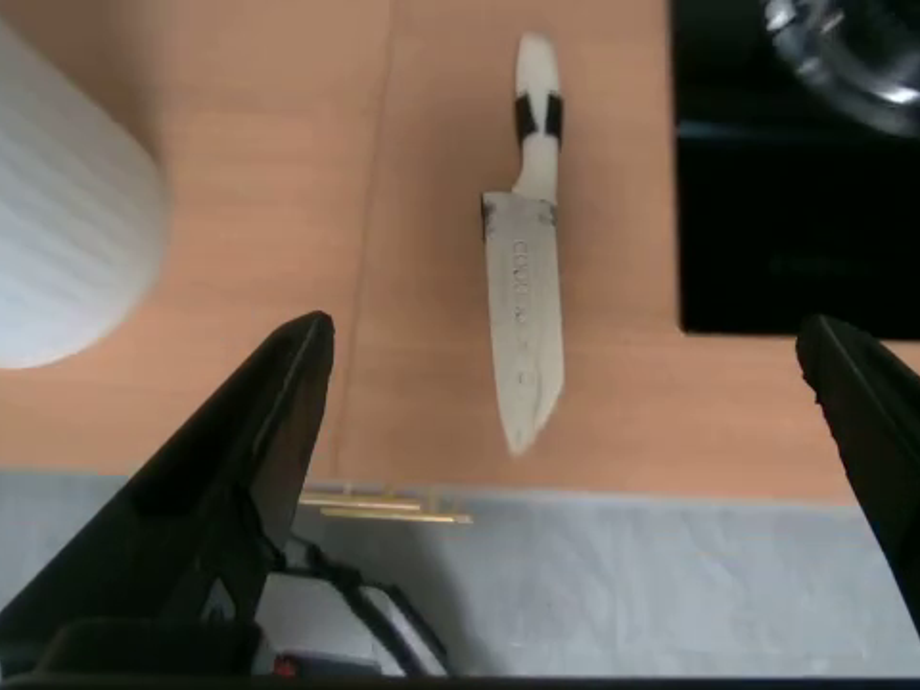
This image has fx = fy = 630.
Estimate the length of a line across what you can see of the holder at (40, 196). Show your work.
Real size ≈ 16.2 cm
Edges: (40, 58), (40, 363)
Size in pixels = 363 − 58 = 305 px
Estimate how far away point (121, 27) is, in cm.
44.4
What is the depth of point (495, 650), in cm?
106.7
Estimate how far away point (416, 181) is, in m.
0.409
